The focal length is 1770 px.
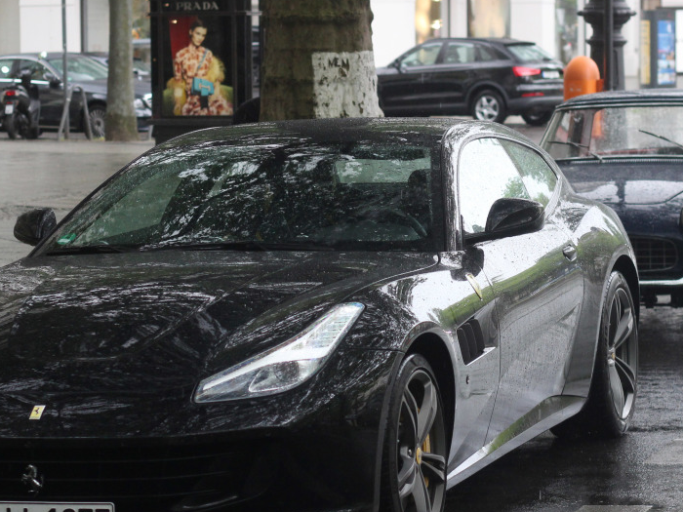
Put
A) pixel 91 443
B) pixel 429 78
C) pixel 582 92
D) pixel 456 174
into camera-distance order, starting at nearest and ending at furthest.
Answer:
1. pixel 91 443
2. pixel 456 174
3. pixel 582 92
4. pixel 429 78

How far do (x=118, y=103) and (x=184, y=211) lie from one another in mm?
21221

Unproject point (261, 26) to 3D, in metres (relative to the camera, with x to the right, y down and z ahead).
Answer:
(-0.49, -1.40, 10.83)

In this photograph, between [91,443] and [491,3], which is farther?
[491,3]

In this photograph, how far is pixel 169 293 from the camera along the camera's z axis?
5402 mm

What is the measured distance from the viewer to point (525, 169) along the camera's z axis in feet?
23.5

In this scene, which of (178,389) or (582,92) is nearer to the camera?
(178,389)

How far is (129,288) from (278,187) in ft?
2.98

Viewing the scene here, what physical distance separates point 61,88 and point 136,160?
23164 mm

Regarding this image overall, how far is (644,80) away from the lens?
141 ft

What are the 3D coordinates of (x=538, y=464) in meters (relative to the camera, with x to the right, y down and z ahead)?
(0.77, 0.82, 6.91)

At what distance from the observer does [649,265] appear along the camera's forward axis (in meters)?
10.0

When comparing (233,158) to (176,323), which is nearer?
(176,323)

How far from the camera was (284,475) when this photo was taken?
491 cm

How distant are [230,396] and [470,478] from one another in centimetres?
198

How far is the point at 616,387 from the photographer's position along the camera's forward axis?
7.40 metres

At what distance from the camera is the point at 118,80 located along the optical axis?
27236 millimetres

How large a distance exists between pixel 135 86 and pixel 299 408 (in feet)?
85.3

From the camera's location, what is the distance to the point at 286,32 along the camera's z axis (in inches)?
417

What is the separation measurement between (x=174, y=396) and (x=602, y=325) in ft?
9.07

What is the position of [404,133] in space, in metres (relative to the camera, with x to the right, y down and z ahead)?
(0.23, -0.45, 6.44)

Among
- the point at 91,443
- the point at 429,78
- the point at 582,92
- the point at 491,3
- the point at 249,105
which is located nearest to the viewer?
the point at 91,443

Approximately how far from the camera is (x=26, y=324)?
5.26 m
